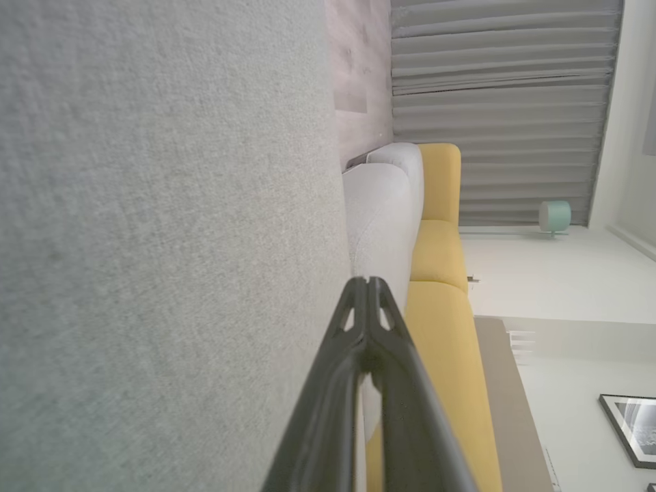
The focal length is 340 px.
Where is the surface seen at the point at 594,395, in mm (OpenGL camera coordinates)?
(1407, -793, -1561)

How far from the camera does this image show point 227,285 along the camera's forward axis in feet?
0.559

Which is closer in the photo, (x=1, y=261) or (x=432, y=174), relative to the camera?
(x=1, y=261)

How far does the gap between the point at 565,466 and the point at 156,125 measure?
183.5cm

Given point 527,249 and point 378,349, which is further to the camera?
point 527,249

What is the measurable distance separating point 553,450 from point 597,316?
88.8cm

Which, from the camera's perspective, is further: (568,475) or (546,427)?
(546,427)

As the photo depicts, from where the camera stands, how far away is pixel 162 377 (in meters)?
0.135

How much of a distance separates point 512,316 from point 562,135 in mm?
2246

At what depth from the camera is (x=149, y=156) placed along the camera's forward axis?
13.0 cm

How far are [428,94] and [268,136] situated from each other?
139.69 inches

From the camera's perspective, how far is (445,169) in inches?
104.59

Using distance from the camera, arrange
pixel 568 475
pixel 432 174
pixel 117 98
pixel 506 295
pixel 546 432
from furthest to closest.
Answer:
pixel 432 174 → pixel 506 295 → pixel 546 432 → pixel 568 475 → pixel 117 98

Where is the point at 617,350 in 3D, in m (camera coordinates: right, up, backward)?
(1.698, -0.615, -1.734)

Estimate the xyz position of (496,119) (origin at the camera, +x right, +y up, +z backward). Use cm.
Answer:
(165.8, 125.0, -317.1)

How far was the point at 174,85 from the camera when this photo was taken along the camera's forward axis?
14.1 cm

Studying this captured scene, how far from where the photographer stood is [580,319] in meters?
1.759

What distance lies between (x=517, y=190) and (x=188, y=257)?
3823 millimetres

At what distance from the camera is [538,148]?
313.8cm

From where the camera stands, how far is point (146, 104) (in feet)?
0.424

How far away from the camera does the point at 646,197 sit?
2651 millimetres

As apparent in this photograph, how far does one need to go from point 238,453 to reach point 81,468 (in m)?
0.085

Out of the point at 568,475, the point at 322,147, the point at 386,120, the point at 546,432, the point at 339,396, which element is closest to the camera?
the point at 339,396
